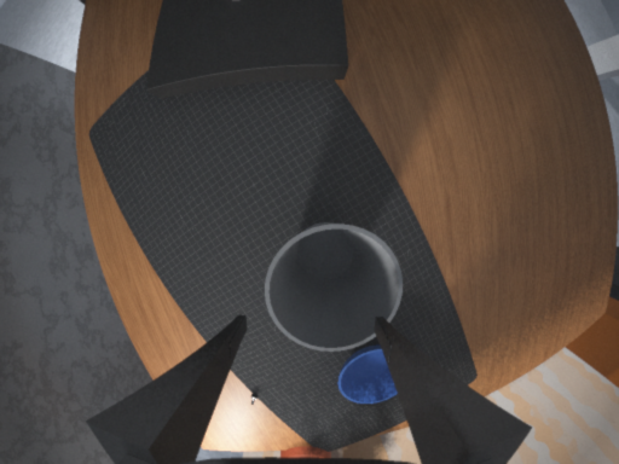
Does the direction the gripper faces take it within 5 centimetres of the cup at pixel 333,286? Answer: Yes
Does the direction the gripper faces take it within 5 centimetres of the surface at 282,196? Answer: No
L/R offset to the bowl at pixel 366,377 from the tips? Round it. Write numbers in words. Answer: Right seven centimetres
find the forward offset of the bowl at pixel 366,377 from the fingertips along the gripper's pointing direction
Round it. Write numbers in words. Answer: Twelve centimetres
Relative to where the hand is now, is the surface at 198,216 left or right? Answer: Left
Project the fingertip-to-cup at pixel 333,286 vector onto the approach axis: how long is it? Round it. Write numbers in words. Answer: Nine centimetres
